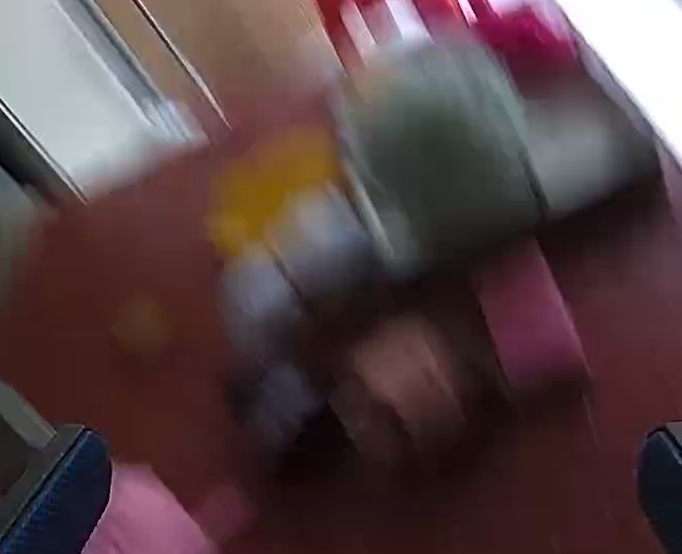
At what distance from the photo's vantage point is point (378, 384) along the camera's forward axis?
335 mm

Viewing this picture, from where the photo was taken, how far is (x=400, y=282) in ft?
1.43

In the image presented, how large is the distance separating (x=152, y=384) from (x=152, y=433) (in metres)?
0.05

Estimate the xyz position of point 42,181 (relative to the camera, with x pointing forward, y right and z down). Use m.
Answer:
(1.281, -0.668, -0.206)

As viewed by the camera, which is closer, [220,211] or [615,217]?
[615,217]

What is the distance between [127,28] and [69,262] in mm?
1079

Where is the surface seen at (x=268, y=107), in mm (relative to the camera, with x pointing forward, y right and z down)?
(725, -87, -200)

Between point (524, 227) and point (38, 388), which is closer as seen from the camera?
point (524, 227)

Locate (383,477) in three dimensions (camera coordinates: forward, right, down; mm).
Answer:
(362, 25, 120)

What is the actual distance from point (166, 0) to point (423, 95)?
145.4 cm

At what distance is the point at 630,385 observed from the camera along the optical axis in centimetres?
32.4

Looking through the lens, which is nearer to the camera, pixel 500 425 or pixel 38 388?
pixel 500 425

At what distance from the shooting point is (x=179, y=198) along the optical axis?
0.68 metres

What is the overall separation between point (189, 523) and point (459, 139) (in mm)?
294

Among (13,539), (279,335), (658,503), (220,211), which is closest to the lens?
(13,539)

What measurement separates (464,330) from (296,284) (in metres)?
0.12

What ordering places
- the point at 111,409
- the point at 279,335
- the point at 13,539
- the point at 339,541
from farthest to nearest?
the point at 111,409 > the point at 279,335 > the point at 339,541 > the point at 13,539

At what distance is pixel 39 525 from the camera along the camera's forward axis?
0.09 metres

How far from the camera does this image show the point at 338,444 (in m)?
0.39

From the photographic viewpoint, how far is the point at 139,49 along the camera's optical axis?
5.182 ft

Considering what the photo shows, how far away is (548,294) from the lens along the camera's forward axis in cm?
36.4

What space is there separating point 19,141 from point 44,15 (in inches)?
11.02

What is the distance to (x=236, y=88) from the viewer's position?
70.83 inches
